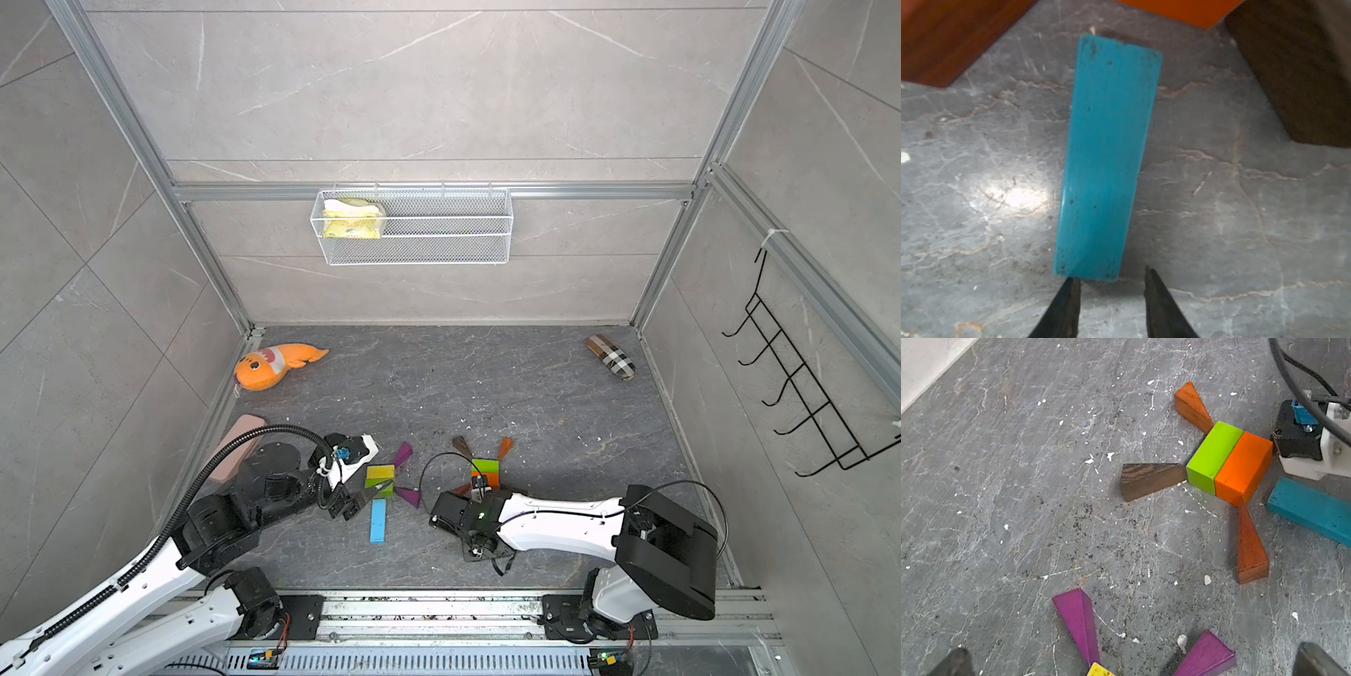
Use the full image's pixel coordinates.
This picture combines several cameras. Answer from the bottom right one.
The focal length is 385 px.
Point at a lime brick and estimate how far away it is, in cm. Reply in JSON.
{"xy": [1214, 454], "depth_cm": 36.6}
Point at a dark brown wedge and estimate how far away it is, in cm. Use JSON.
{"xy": [1153, 480], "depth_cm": 37.8}
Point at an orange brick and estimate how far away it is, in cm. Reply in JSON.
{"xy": [1245, 471], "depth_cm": 34.7}
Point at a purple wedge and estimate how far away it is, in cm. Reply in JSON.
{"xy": [1197, 665], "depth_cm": 27.0}
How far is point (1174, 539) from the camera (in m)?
0.359
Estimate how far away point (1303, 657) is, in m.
0.089
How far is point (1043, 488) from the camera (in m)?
0.429
